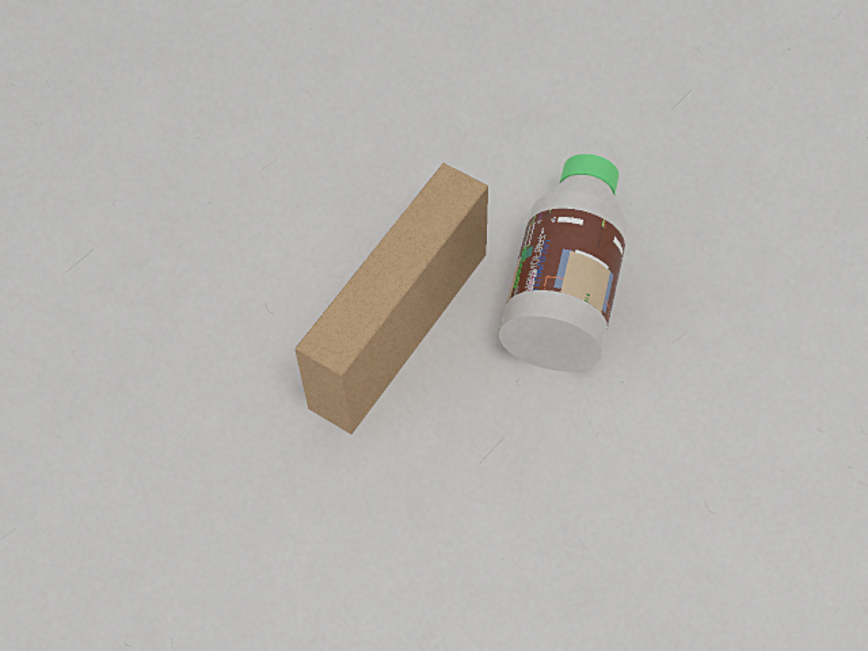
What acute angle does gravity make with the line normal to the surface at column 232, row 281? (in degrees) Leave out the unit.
0
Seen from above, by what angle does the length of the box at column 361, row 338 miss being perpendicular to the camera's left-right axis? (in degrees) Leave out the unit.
35
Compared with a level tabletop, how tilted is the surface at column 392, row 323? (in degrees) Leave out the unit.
89
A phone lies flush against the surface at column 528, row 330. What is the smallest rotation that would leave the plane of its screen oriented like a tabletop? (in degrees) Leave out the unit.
90
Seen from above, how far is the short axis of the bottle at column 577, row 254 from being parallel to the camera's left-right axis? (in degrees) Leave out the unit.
16
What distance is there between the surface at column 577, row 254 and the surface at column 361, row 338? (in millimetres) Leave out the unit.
117
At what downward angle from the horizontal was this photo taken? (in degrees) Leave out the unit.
60
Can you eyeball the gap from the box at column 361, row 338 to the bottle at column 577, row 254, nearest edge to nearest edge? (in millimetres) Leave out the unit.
20
